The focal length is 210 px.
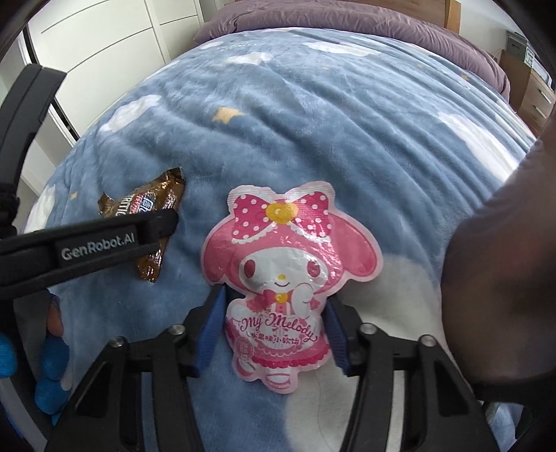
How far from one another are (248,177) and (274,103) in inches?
4.08

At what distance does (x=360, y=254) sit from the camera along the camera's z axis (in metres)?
0.108

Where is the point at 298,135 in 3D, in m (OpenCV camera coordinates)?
(0.021, -0.078, 0.158)

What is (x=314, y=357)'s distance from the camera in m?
0.089

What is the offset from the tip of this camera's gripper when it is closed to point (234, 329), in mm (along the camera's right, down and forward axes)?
(-20, 12, -30)

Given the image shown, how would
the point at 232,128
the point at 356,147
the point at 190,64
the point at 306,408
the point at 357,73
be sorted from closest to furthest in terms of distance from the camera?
the point at 306,408, the point at 356,147, the point at 232,128, the point at 357,73, the point at 190,64

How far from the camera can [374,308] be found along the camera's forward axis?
9.6cm

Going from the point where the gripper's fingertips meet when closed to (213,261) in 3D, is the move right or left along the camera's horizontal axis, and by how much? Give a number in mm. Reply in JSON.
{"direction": "left", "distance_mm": 34}

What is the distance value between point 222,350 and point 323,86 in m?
0.274

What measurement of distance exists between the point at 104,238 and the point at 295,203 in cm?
10.2

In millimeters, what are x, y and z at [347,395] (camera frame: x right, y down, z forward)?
(37, 80, 78)

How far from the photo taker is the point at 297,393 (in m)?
0.082

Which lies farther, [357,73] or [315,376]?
[357,73]

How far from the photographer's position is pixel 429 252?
107 mm

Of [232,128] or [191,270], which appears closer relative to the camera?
[191,270]

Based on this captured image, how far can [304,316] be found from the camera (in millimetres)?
96

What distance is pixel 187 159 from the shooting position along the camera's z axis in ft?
0.539

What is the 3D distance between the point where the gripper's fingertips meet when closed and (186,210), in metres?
0.081

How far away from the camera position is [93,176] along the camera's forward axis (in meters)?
0.194

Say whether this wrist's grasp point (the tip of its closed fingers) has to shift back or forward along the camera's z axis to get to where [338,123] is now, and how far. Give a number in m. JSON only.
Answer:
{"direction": "forward", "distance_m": 0.031}

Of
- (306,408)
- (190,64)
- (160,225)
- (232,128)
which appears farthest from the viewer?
(190,64)

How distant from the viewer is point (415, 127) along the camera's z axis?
0.160m

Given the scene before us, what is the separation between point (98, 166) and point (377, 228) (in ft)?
1.033

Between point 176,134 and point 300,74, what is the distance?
0.186 m

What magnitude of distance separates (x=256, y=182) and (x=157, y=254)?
0.081 m

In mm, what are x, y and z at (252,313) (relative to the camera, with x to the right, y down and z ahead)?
(-10, 40, 100)

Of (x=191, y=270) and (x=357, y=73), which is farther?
(x=357, y=73)
